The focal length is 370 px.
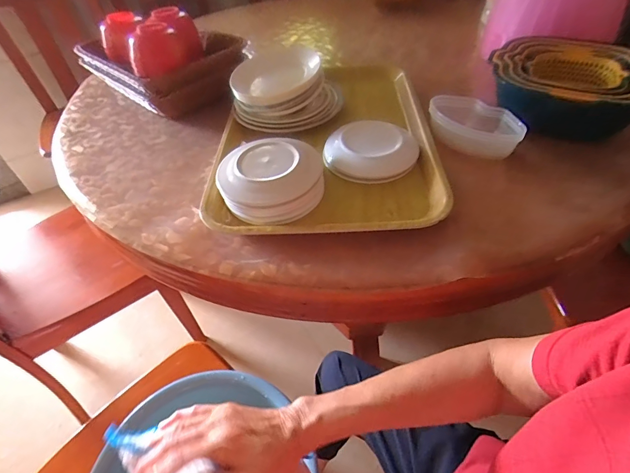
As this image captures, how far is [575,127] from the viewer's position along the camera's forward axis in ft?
1.943

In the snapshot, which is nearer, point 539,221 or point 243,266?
point 243,266

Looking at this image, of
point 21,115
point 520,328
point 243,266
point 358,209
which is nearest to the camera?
point 243,266

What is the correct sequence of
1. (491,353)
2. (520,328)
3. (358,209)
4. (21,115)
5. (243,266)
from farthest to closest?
(21,115), (520,328), (358,209), (243,266), (491,353)

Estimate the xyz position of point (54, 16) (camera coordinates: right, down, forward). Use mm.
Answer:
(-1069, -902, 1510)

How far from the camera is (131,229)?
527mm

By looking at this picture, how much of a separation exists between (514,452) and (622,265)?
725 millimetres

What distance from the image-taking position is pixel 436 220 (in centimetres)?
47.5

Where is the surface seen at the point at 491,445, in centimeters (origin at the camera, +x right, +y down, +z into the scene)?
(21.3, 25.2, 44.6)

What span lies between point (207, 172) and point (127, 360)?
92.7 cm

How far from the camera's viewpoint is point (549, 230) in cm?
52.0

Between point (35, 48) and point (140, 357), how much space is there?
4.434ft

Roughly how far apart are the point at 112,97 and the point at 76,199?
32.4 centimetres

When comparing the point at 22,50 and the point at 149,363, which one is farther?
the point at 22,50

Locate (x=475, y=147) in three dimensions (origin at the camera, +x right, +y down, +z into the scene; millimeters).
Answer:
(255, -142, 586)

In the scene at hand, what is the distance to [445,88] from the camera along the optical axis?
800 millimetres

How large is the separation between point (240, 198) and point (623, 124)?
612 mm

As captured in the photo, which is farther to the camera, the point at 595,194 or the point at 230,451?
the point at 595,194

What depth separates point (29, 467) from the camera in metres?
1.030

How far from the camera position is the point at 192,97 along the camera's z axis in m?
0.709

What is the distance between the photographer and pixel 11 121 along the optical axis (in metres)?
1.713

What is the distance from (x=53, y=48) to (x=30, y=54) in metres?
0.095

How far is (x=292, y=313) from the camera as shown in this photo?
484mm
